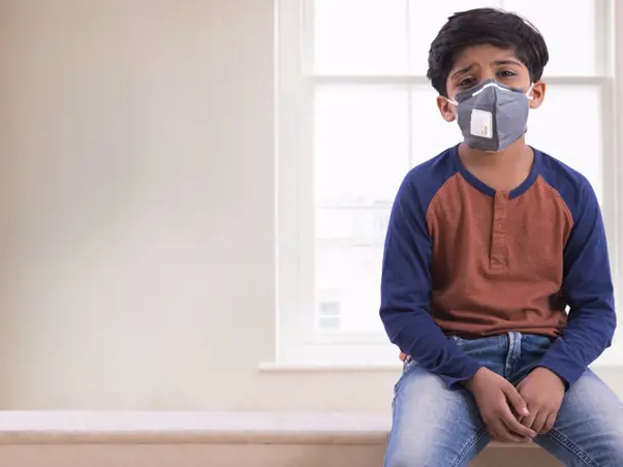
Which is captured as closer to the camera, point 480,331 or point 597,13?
point 480,331

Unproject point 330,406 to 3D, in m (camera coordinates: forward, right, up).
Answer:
(2.60, 0.07, -0.63)

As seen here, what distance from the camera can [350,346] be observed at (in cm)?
276

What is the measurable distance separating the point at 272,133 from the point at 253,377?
2.91 ft

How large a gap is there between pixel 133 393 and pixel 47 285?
499 millimetres

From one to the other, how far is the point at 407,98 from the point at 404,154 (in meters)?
0.21

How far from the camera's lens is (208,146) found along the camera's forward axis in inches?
101

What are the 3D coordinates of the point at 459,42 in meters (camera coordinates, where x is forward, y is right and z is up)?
(1.31, 0.27, 0.35)

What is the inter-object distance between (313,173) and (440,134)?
52cm

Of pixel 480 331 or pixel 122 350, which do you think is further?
pixel 122 350

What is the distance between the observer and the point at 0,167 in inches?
101

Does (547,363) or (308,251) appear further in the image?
(308,251)

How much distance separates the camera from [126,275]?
2573 millimetres

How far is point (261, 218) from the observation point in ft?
8.40

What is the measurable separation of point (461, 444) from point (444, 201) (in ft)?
1.39

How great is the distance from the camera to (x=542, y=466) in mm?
1257

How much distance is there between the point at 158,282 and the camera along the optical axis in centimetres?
257

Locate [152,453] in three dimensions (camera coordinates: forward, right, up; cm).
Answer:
(128, -29, -39)

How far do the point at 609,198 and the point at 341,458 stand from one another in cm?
188

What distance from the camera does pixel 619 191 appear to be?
270cm

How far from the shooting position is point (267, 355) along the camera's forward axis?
259cm
